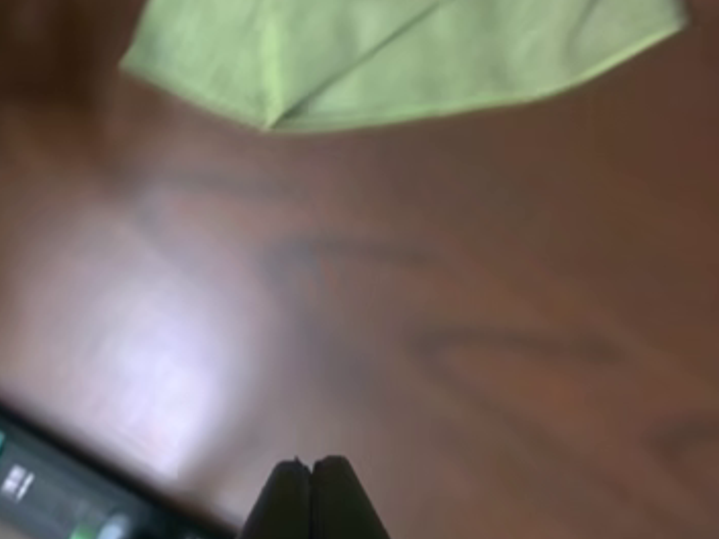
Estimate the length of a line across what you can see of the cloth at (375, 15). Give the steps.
Actual size ≈ 29.2 cm
Edge pixels: (144, 15), (683, 15)
Size in pixels = 683 - 144 = 539 px
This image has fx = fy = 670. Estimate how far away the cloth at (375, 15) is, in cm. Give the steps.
Depth = focal length · actual size / size in pixels = 670 · 29.2 / 539 = 36.3 cm
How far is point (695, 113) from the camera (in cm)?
33.8
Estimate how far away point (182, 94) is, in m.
0.387
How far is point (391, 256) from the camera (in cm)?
37.3
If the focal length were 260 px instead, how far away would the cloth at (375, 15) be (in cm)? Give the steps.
Depth = focal length · actual size / size in pixels = 260 · 29.2 / 539 = 14.1 cm
